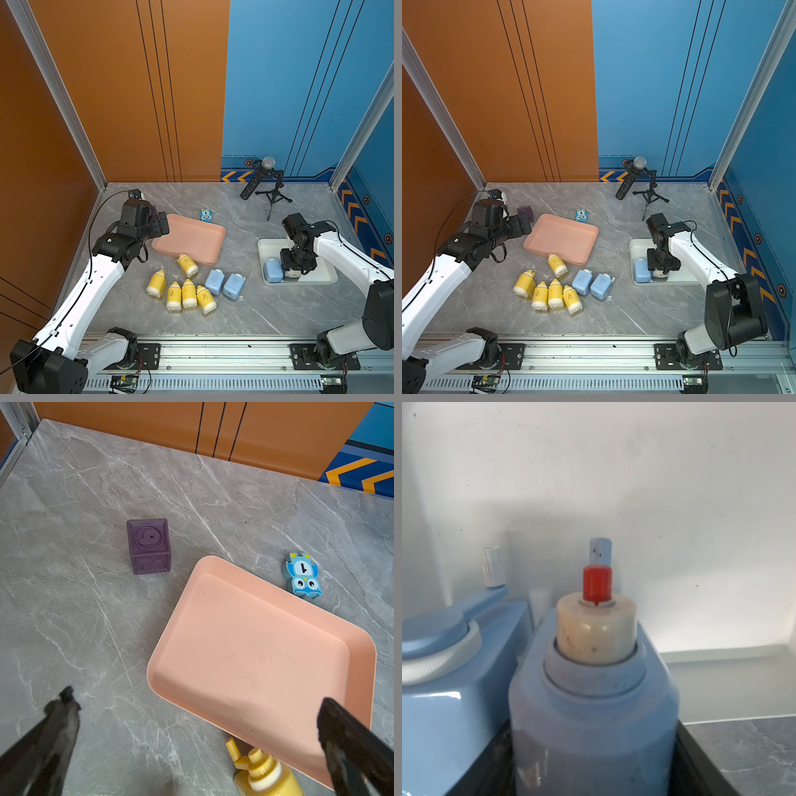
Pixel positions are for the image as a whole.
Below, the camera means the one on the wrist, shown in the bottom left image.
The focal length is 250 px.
How far must I translate sideways so my jaws align with the pink tray at (256, 653) in mm? Leave out the unit. Use signs: + is right.
+77

What's the along-axis gap between the gripper tips and the pink tray at (256, 653) in mm? Leave out the unit.
197

